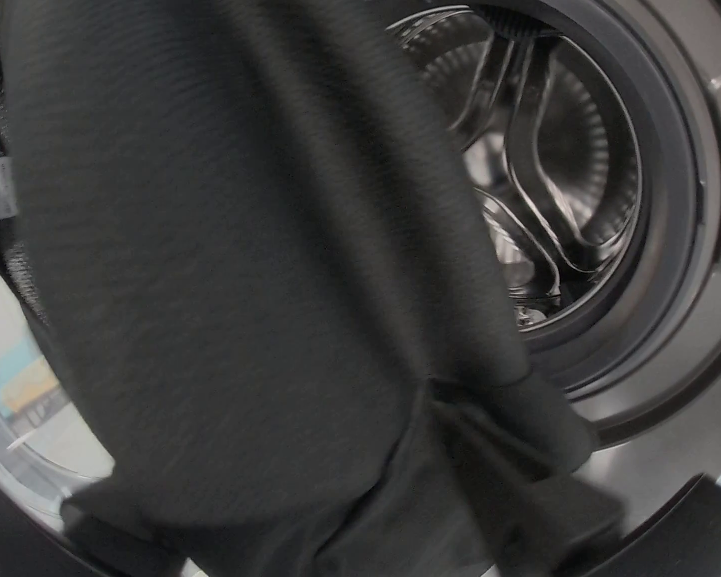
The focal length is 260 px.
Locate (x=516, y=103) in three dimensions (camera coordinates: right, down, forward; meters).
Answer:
(0.220, -0.247, 0.278)

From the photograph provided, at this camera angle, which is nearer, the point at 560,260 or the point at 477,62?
the point at 477,62

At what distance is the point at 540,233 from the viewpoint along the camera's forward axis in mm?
358

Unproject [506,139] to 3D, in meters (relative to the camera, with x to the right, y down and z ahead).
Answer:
(0.209, -0.204, 0.308)

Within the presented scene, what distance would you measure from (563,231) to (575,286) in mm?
86

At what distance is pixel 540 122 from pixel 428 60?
0.656ft

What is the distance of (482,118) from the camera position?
1.017 feet

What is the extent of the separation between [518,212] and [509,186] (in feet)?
0.138

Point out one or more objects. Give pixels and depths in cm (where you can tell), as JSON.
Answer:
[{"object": "garment", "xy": [204, 238]}, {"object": "drum", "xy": [544, 177], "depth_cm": 31.3}]

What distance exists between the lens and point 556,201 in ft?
1.059

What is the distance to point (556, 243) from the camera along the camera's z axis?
0.355m

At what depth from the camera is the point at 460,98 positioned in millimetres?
319

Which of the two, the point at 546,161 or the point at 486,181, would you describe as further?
the point at 486,181

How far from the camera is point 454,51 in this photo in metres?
0.295

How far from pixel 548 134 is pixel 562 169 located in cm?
5.2

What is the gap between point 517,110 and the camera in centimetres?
28.2

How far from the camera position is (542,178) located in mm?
315
